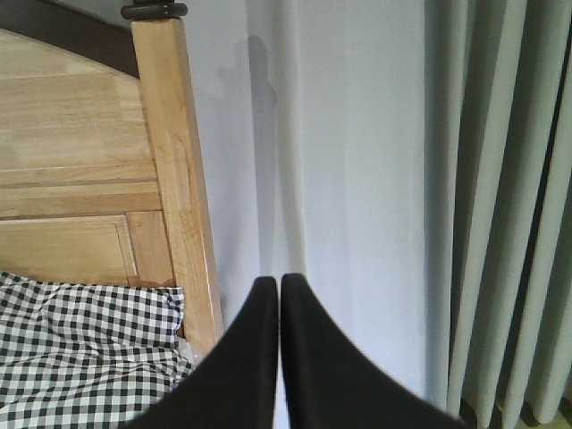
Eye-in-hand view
- depth from camera for the spot at pixel (95, 62)
No need to be exact.
- 660 mm
- depth from camera for the spot at pixel (69, 396)
No need to be exact.
- 621 mm
- depth from camera for the spot at pixel (433, 185)
No need to be exact.
- 901 mm
- depth from camera for the spot at pixel (100, 256)
No need to be exact.
- 771 mm
- depth from camera for the spot at pixel (143, 338)
No need to be exact.
- 742 mm
- depth from camera for the spot at pixel (100, 145)
No need to be exact.
- 702 mm
- Tell me how far into the scene the spot at pixel (105, 49) sits, measured from the camera. No need to be exact.
- 651 mm
